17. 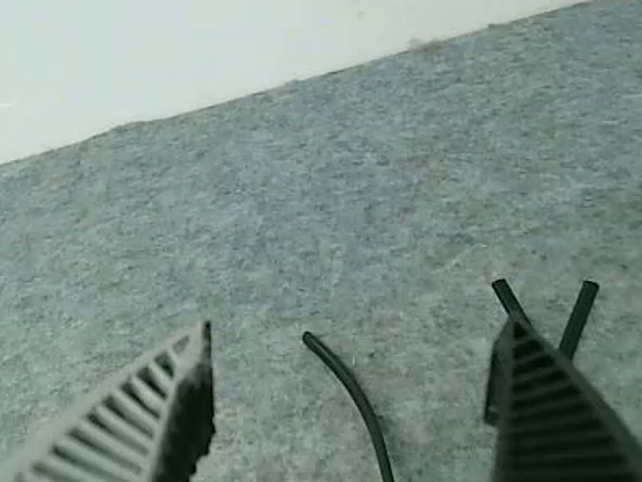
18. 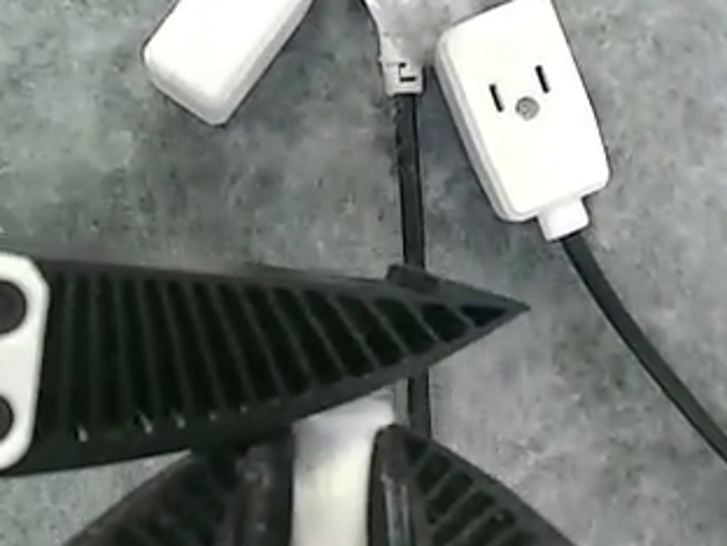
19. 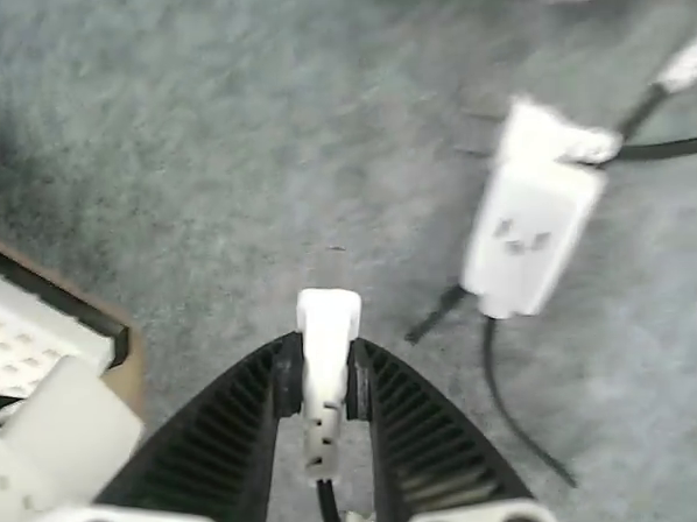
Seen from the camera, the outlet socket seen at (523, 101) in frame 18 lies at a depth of 25.2 centimetres.
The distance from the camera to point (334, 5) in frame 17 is 41.8 centimetres.
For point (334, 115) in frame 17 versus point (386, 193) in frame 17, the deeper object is point (334, 115) in frame 17.
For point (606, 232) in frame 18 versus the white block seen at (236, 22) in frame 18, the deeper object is point (606, 232) in frame 18.
